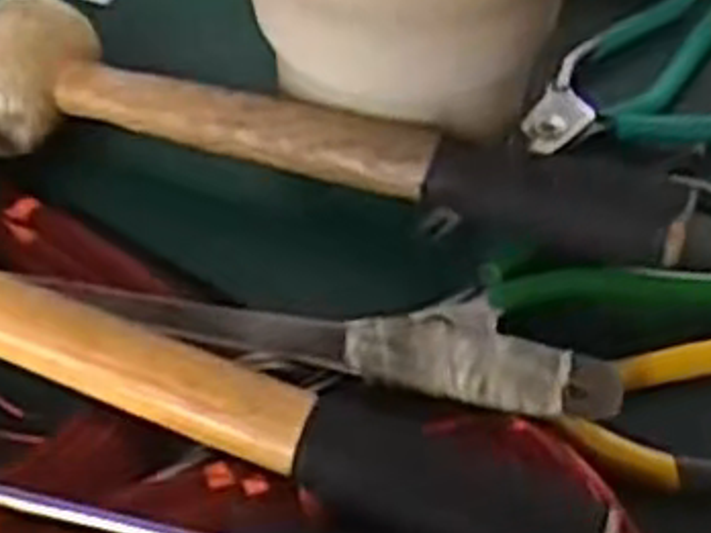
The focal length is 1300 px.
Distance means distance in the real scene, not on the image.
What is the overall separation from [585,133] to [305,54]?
0.112m

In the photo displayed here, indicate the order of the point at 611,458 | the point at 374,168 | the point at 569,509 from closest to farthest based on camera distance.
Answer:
1. the point at 569,509
2. the point at 611,458
3. the point at 374,168

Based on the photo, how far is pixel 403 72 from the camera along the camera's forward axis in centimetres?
43.0

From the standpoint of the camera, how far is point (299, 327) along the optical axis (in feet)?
1.313

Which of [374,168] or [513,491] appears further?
[374,168]

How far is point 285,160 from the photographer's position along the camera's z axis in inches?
17.36

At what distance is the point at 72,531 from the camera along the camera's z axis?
13.79 inches

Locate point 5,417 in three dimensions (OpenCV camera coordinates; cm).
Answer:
(-10.9, 4.7, 39.7)

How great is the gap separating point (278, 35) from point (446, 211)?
8.3 centimetres

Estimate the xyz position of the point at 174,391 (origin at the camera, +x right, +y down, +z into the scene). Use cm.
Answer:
(-5.2, 3.6, 37.2)

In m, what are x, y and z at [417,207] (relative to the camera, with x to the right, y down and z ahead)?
(0.021, -0.020, 0.447)

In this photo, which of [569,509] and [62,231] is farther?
[62,231]

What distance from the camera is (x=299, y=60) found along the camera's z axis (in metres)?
0.444

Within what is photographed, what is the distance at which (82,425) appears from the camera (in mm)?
394

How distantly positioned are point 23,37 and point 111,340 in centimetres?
14.1

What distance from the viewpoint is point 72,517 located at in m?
0.354

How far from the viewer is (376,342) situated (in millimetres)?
393

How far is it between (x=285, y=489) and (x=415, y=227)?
0.118 metres

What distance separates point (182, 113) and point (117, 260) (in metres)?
0.057

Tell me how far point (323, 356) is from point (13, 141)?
0.146m

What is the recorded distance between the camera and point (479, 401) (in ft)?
1.253

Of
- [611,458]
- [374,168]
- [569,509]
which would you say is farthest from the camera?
[374,168]

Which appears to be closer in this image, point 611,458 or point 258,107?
point 611,458
